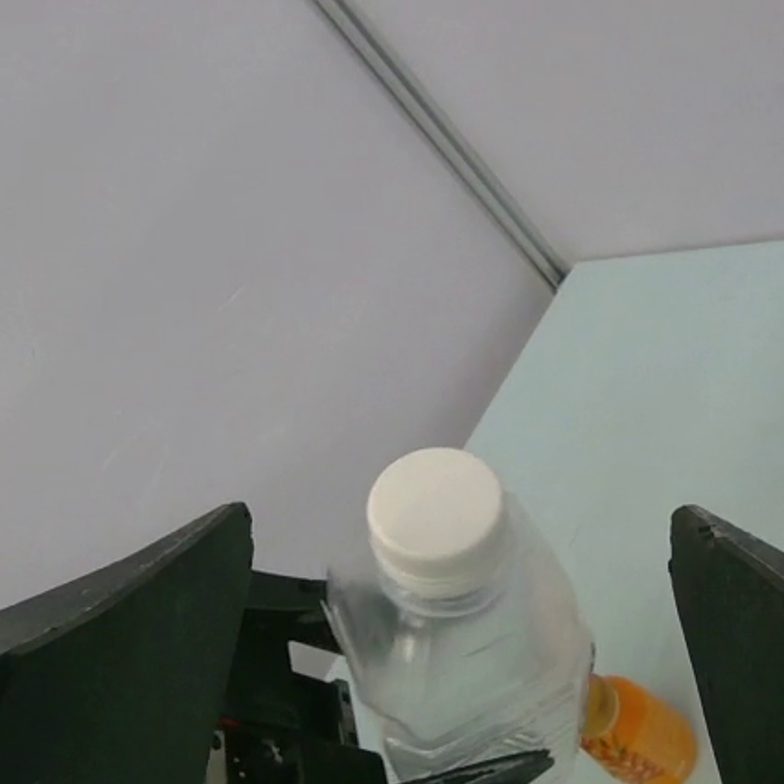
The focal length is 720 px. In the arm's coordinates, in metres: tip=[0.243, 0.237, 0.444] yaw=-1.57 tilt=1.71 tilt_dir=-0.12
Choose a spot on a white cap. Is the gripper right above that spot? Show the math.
White cap: pixel (438, 501)
Going straight down, the gripper lands: below the image
Error right in the image: about -0.024 m
Error up in the image: about 0.038 m
Image right, in the arm's axes = (cos(yaw), sin(yaw)) = (cos(-1.57), sin(-1.57)) = (0.001, -1.000)
Image up, in the arm's axes = (-sin(yaw), cos(yaw)) = (1.000, 0.001)
Move = error right * image right + error up * image up = -0.024 * (0.001, -1.000) + 0.038 * (1.000, 0.001) = (0.038, 0.024) m
Goal = tip + move = (0.243, 0.237) + (0.038, 0.024) = (0.281, 0.261) m
Length of the move = sqrt(0.038^2 + 0.024^2) = 0.045 m
Lined up (within 0.02 m)? 0.045 >= 0.02, so no
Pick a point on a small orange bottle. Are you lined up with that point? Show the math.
Small orange bottle: pixel (643, 740)
Going straight down, the gripper lands: below the image
Error right in the image: about -0.128 m
Error up in the image: about 0.132 m
Image right, in the arm's axes = (cos(yaw), sin(yaw)) = (cos(-1.57), sin(-1.57)) = (0.001, -1.000)
Image up, in the arm's axes = (-sin(yaw), cos(yaw)) = (1.000, 0.001)
Move = error right * image right + error up * image up = -0.128 * (0.001, -1.000) + 0.132 * (1.000, 0.001) = (0.132, 0.128) m
Goal = tip + move = (0.243, 0.237) + (0.132, 0.128) = (0.375, 0.365) m
Length of the move = sqrt(0.132^2 + 0.128^2) = 0.184 m
Lined up (within 0.02 m)? 0.184 >= 0.02, so no
